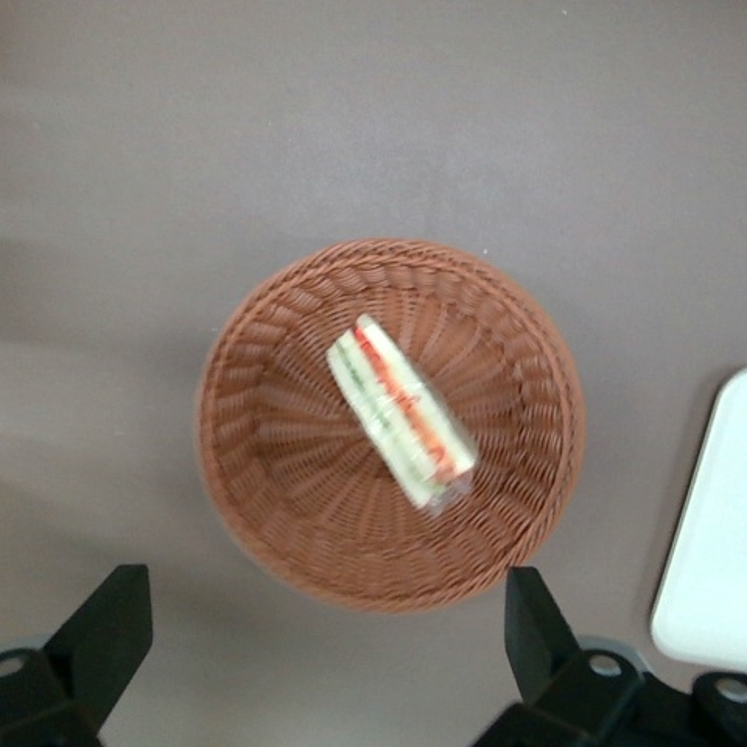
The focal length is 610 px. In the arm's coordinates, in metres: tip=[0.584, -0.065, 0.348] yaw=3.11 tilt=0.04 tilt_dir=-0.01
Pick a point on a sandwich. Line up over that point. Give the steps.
Sandwich: pixel (403, 408)
Going straight down, the gripper lands at: (372, 392)
Gap right in the image ≈ 0.021 m
Gap up in the image ≈ -0.008 m
Image right, in the arm's axes = (cos(yaw), sin(yaw)) = (cos(3.11), sin(3.11)) = (-1.000, 0.032)
Image up, in the arm's axes = (-sin(yaw), cos(yaw)) = (-0.032, -1.000)
Move = gap right × image right + gap up × image up = 0.021 × (-1.000, 0.032) + (-0.008) × (-0.032, -1.000) = (-0.021, 0.009) m
Goal = tip + move = (0.584, -0.065) + (-0.021, 0.009) = (0.563, -0.056) m
Length of the move = √((-0.021)² + 0.009²) = 0.023 m
Lined up before moving (within 0.02 m)? 0.023 ≥ 0.02, so no
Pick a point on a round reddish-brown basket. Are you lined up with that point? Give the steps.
Round reddish-brown basket: pixel (249, 469)
Going straight down, the gripper lands at: (372, 392)
Gap right in the image ≈ -0.105 m
Gap up in the image ≈ -0.074 m
Image right, in the arm's axes = (cos(yaw), sin(yaw)) = (cos(3.11), sin(3.11)) = (-1.000, 0.032)
Image up, in the arm's axes = (-sin(yaw), cos(yaw)) = (-0.032, -1.000)
Move = gap right × image right + gap up × image up = -0.105 × (-1.000, 0.032) + (-0.074) × (-0.032, -1.000) = (0.107, 0.071) m
Goal = tip + move = (0.584, -0.065) + (0.107, 0.071) = (0.691, 0.006) m
Length of the move = √(0.107² + 0.071²) = 0.128 m
Lined up (within 0.02 m)? 0.128 ≥ 0.02, so no
